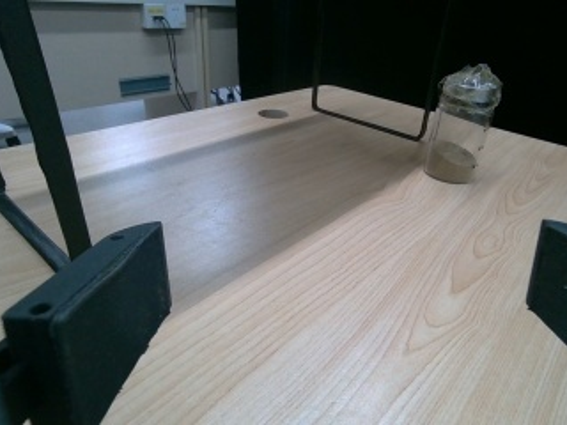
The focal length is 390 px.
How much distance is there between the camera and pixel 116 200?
447 mm

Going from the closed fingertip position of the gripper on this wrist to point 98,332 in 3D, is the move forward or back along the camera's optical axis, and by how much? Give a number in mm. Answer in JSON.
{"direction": "back", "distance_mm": 47}

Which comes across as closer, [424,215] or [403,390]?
[403,390]

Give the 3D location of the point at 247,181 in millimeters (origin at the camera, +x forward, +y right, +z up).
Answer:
(506, -46, 40)

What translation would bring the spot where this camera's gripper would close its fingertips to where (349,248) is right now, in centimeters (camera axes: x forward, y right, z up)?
(27.0, 5.0, -2.9)

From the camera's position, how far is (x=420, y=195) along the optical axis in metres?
0.496

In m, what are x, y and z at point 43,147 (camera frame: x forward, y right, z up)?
(0.213, -0.128, 0.035)

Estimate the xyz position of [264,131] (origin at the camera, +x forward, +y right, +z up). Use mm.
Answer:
(685, -32, 143)

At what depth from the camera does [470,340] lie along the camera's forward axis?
283 mm

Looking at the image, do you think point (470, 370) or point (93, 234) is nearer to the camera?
point (470, 370)

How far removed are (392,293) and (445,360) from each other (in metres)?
0.074

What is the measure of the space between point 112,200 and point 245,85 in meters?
1.567

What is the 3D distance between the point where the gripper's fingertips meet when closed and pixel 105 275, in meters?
0.065

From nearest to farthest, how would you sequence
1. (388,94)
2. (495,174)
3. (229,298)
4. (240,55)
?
(229,298)
(495,174)
(388,94)
(240,55)

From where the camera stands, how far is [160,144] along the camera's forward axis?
0.607 metres

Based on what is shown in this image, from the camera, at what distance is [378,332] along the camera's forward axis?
0.289m

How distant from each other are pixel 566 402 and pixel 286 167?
0.410m

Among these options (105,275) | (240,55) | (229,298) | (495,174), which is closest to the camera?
(105,275)

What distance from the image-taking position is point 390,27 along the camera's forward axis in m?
1.248

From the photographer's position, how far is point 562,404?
0.781 feet

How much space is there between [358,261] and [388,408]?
0.495 feet

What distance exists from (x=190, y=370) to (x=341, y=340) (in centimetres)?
10.6

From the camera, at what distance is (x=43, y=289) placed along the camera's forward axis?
0.211ft

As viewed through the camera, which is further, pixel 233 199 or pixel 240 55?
pixel 240 55

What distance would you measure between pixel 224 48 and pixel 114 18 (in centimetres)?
53.9

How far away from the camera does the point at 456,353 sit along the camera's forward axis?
0.272 meters

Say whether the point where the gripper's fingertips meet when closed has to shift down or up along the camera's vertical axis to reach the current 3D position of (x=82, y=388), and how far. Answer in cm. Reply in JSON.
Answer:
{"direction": "down", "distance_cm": 2.0}
